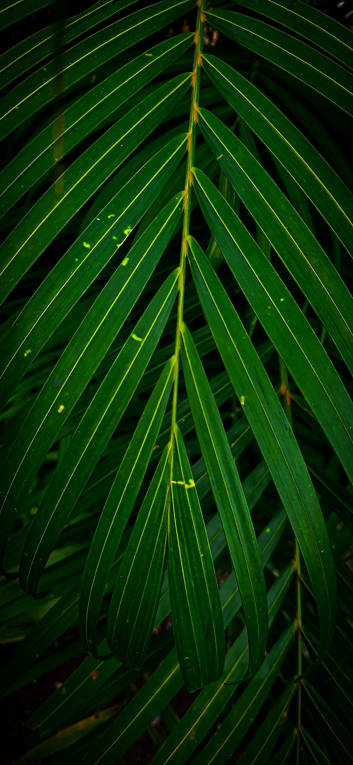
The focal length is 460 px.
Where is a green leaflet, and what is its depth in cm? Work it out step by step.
Location: (271, 437)
Endpoints: (191, 238), (329, 642)
Apparent size = √((329 - 191)² + (642 - 238)²) = 427 px
Actual size ≈ 32.0 cm
Distance from the camera = focal length × actual size / apparent size = 460 × 32.0 / 427 = 34.5 cm
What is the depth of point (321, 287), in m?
0.34
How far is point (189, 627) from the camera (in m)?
0.35
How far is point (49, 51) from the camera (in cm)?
38.9
